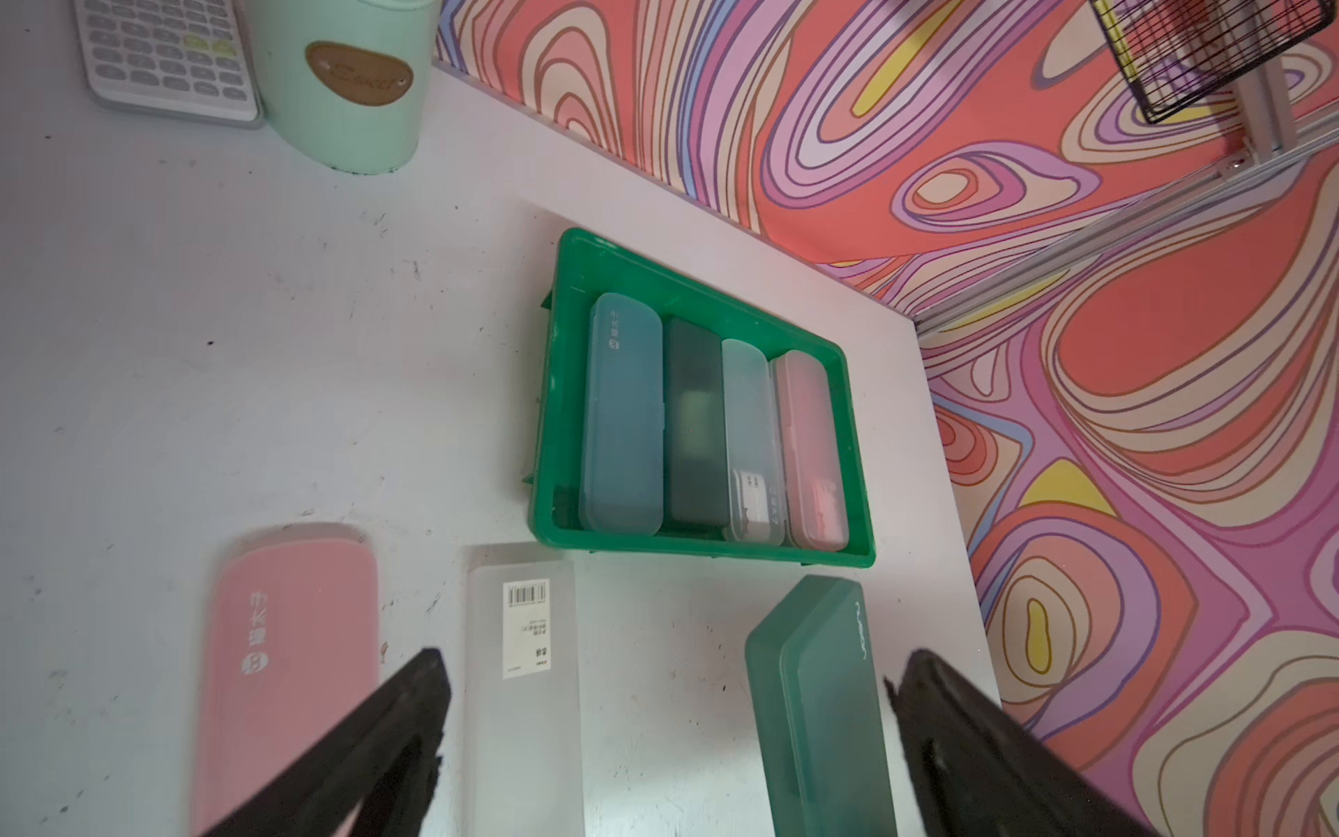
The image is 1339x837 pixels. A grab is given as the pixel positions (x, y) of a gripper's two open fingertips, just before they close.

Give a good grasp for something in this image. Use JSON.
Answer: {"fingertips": [[460, 647], [580, 624]]}

